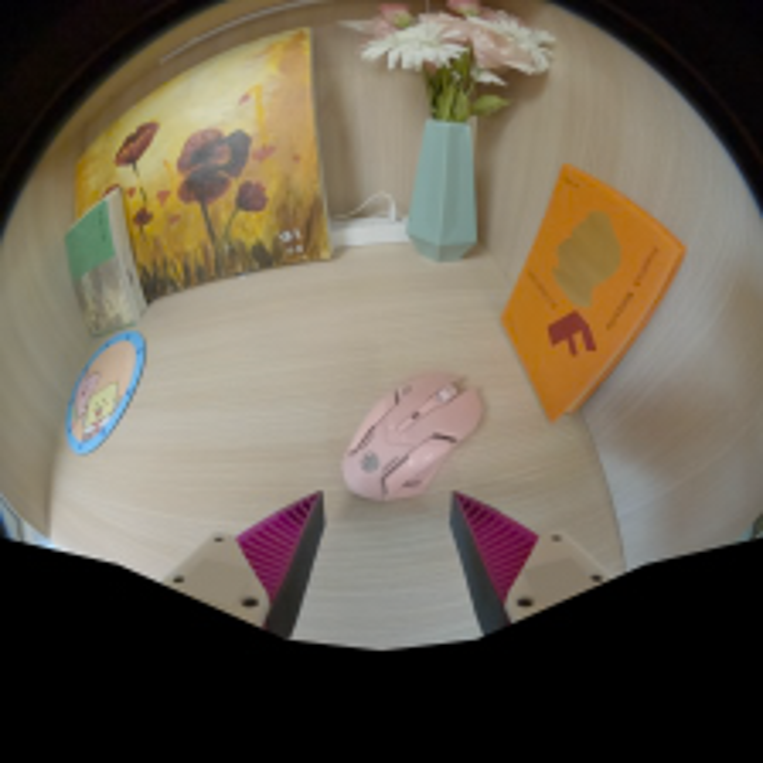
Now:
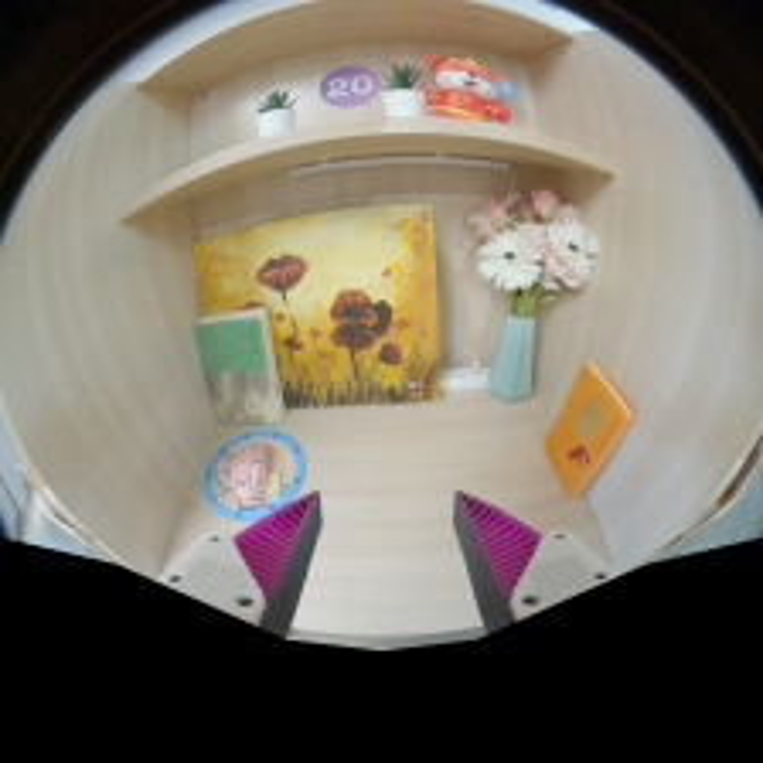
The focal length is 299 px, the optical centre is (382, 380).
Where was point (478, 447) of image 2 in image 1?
[383, 320]
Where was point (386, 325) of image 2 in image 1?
[243, 159]
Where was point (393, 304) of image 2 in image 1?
[251, 132]
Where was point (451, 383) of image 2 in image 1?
[352, 236]
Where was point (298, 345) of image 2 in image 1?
[147, 217]
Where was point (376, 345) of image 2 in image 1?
[232, 189]
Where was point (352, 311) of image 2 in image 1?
[201, 154]
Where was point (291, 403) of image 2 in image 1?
[150, 294]
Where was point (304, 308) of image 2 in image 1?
[153, 171]
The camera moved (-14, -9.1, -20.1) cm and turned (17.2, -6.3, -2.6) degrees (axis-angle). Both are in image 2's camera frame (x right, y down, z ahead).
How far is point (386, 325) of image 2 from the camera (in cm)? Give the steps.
In image 1: (243, 159)
Lens distortion: too large to triangulate
Depth by eye ≈ 55.8 cm
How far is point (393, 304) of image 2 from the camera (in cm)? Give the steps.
In image 1: (251, 132)
Lens distortion: too large to triangulate
Depth by eye ≈ 54.1 cm
